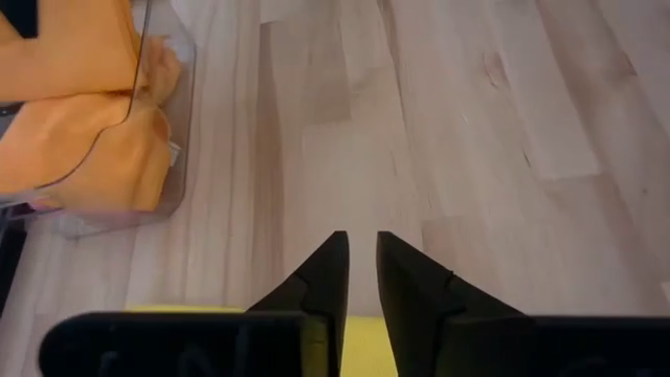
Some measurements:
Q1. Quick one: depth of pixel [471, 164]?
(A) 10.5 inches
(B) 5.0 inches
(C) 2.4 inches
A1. A

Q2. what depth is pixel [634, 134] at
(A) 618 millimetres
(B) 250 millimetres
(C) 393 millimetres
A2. B

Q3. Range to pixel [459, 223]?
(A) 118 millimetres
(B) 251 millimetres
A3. B

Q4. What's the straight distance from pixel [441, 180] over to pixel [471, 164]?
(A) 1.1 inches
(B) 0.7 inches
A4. A

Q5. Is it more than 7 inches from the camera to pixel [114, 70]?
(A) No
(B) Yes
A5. B

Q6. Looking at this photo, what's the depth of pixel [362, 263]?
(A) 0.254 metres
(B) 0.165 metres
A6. A

